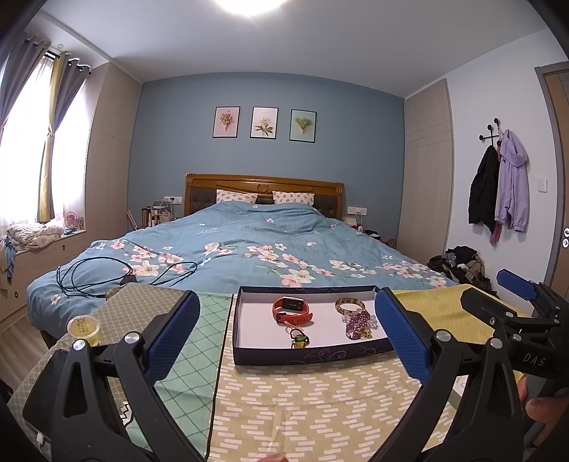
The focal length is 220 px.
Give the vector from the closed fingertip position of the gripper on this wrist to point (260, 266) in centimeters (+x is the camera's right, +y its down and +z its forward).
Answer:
(-8.8, 8.9, 59.6)

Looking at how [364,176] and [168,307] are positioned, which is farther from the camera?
[364,176]

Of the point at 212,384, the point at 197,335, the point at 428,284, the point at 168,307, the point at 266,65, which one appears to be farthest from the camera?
the point at 266,65

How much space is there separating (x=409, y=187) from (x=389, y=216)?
474 mm

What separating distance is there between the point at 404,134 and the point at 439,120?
2.406 ft

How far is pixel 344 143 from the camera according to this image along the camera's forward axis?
7.979ft

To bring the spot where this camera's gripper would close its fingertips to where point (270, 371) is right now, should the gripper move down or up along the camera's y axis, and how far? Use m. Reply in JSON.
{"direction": "down", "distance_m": 0.147}

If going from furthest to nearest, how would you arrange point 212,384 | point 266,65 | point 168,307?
point 266,65 → point 168,307 → point 212,384

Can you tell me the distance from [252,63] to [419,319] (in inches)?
110.09

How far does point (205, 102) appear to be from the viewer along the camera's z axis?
2.225 metres

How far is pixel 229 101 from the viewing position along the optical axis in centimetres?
224.9

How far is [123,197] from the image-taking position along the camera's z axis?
223.2 cm

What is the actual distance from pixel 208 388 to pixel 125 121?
3.049 m

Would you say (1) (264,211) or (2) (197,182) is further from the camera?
(2) (197,182)

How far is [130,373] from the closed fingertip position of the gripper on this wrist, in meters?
0.100

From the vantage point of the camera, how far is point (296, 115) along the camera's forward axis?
2336mm

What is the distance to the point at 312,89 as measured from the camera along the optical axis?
228.9 centimetres

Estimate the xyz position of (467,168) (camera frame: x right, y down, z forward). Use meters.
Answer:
(1.645, -0.547, 1.432)

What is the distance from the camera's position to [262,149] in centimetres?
238.1

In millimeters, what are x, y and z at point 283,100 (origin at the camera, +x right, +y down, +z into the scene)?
(-43, -1539, 2293)

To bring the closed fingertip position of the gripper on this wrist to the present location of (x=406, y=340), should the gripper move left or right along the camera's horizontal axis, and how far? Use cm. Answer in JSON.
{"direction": "right", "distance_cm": 5.1}

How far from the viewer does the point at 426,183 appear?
6.849 ft

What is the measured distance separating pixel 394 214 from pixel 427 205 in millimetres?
589

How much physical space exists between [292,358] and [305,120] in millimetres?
2561

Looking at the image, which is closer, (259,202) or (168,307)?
(168,307)

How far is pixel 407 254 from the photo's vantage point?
2.408 meters

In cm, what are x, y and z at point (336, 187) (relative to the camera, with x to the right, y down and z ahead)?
(57.7, -48.3, 245.0)
